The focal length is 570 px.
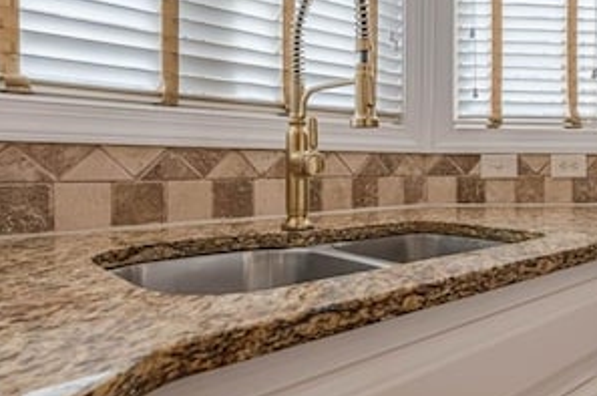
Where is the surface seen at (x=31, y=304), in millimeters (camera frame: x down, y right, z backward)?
(107, -266, -674)

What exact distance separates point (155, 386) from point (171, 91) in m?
0.95

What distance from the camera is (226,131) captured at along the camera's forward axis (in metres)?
1.41

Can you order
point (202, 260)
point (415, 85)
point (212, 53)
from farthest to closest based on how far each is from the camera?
point (415, 85) > point (212, 53) > point (202, 260)

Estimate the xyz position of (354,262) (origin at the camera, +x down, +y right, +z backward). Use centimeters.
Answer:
(13, 12, -121)

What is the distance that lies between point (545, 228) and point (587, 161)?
2.19 ft

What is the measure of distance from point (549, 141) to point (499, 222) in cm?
58

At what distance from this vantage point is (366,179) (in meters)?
1.65

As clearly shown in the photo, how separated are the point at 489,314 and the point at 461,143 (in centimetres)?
102

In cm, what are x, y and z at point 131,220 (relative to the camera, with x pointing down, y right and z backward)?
(4, -33, -131)

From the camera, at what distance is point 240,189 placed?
1447 mm

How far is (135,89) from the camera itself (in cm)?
132

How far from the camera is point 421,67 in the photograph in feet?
5.73

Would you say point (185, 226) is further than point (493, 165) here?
No

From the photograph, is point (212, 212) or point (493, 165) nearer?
point (212, 212)

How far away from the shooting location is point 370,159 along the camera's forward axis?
1.66 m

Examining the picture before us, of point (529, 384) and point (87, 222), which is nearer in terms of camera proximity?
point (529, 384)

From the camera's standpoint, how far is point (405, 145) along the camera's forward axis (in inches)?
67.6

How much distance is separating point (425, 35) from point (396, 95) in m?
0.22

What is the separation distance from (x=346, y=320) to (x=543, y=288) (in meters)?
0.46

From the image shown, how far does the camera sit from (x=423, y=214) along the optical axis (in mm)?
1559

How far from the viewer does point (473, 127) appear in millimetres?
1769

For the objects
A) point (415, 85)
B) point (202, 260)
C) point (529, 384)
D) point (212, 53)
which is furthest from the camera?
point (415, 85)
